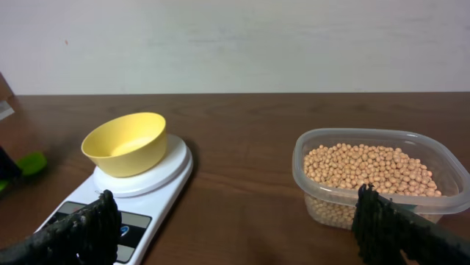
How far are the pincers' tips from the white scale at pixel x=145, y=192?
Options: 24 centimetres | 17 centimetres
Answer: 24 centimetres
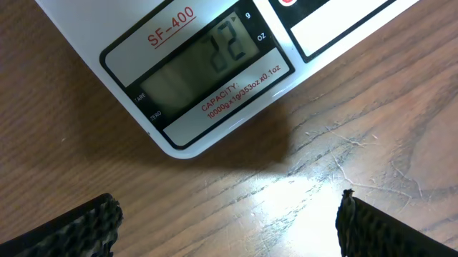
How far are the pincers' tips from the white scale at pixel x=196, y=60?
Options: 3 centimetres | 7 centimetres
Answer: 7 centimetres
